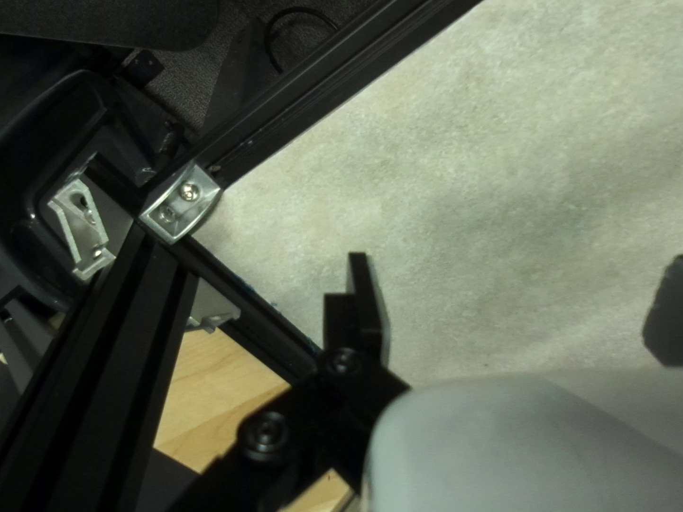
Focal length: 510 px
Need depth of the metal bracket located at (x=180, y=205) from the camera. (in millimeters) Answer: Roughly 222 mm.
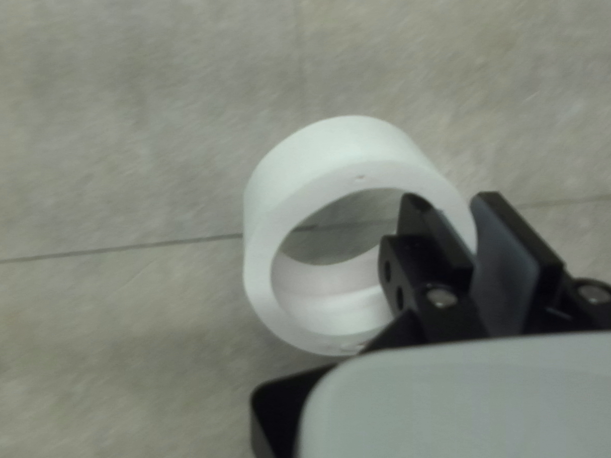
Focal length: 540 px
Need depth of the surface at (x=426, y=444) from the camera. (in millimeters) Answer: Roughly 70 mm.
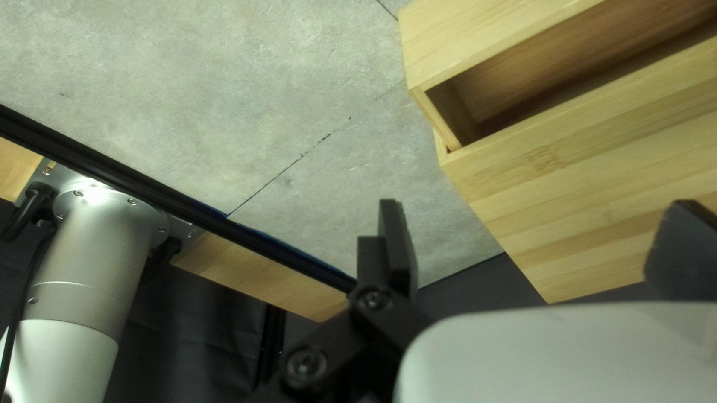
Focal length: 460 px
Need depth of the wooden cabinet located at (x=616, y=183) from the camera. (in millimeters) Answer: Roughly 246 mm.
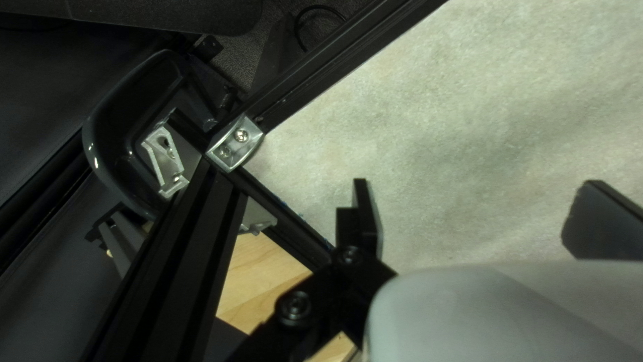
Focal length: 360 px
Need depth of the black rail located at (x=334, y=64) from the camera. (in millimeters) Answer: Roughly 205 mm.
